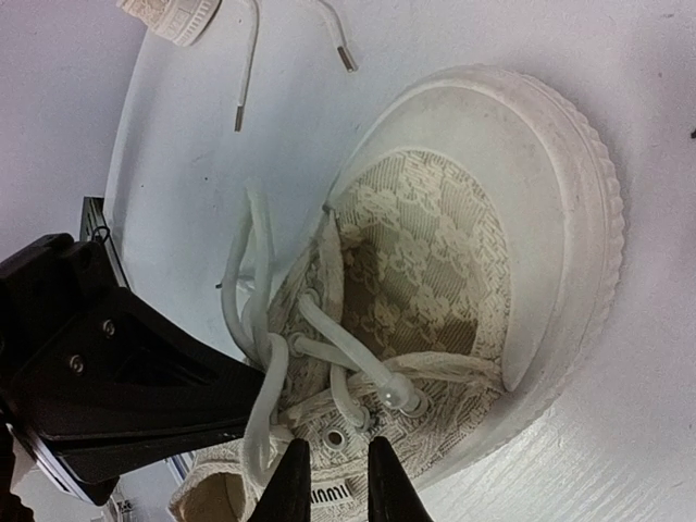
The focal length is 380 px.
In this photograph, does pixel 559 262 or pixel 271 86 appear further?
pixel 271 86

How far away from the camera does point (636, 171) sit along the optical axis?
0.09m

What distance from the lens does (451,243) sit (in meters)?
0.10

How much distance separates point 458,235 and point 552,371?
0.04 metres

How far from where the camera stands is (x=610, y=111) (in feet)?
0.31

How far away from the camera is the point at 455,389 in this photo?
88 mm

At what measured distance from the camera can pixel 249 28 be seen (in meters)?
0.24

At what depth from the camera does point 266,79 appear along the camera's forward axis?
220mm

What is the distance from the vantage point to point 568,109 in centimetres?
7.5

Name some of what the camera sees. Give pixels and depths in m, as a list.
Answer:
- eyelet [334,437]: 0.112 m

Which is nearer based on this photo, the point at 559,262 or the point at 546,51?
the point at 559,262

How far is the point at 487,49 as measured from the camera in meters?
0.12

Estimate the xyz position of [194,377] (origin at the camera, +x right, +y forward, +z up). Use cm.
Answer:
(-5.3, 12.4, -4.2)

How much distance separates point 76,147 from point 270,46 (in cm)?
47.4

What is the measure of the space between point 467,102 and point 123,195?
511 millimetres

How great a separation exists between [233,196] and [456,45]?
0.562ft

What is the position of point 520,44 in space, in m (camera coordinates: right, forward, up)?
(0.068, 0.114, 0.082)

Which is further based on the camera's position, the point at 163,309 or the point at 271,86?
the point at 163,309
